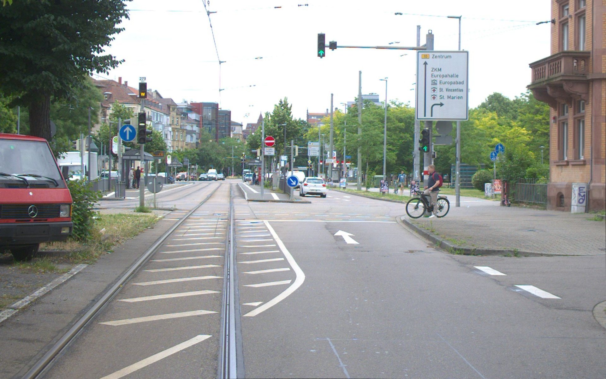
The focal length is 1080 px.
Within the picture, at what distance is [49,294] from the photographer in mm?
12677

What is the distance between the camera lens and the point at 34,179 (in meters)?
15.9

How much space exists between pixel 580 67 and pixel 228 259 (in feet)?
73.8

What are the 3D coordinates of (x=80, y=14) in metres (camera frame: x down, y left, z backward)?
(-2.89, 3.74, -18.34)

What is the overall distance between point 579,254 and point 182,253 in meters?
7.38

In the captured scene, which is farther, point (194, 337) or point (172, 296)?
point (172, 296)

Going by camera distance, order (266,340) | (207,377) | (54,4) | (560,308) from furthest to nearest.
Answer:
(54,4)
(560,308)
(266,340)
(207,377)

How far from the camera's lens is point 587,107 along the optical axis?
39.0 meters

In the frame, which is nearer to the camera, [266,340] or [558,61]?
[266,340]

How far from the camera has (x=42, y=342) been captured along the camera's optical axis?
9527 mm

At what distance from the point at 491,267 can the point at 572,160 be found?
927 inches

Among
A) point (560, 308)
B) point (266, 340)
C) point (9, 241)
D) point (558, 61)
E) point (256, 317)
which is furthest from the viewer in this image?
point (558, 61)

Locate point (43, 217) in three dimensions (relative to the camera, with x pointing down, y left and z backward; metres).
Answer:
(0.46, 3.79, -15.89)

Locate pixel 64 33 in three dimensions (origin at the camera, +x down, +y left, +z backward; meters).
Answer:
(-2.46, 3.84, -17.58)

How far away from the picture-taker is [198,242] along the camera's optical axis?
2226 cm

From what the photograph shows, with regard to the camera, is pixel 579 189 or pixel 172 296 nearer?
pixel 172 296

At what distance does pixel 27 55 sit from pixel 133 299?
6.53 m

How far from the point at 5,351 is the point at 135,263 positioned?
827 centimetres

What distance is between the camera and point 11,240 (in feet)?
50.7

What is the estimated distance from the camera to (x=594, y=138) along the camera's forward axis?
3773 cm

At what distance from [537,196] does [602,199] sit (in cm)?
861

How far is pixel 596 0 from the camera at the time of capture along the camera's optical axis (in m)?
37.6

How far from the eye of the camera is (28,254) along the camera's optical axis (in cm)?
1696
